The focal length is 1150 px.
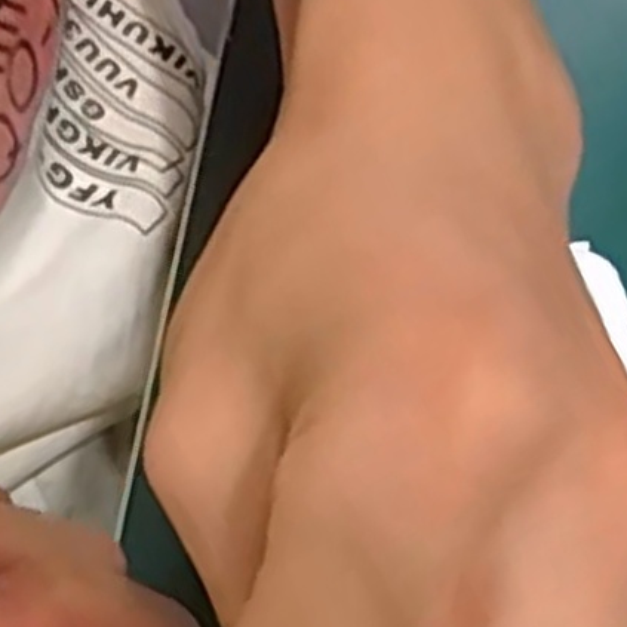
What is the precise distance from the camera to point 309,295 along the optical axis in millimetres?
142

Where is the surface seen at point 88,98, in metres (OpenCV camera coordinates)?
(-0.071, -0.067, 0.382)

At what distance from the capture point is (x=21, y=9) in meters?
0.30

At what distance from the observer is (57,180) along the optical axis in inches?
14.50

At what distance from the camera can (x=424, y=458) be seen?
118 millimetres

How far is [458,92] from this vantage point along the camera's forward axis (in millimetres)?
180

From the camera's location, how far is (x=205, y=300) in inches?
6.44

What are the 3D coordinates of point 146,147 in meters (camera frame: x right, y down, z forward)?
(-0.053, -0.051, 0.378)

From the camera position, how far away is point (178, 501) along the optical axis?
15.9cm

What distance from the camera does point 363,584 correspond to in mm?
116

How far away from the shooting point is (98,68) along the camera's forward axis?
0.39 m

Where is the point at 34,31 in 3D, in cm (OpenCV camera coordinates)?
(-7.1, -7.0, 31.0)
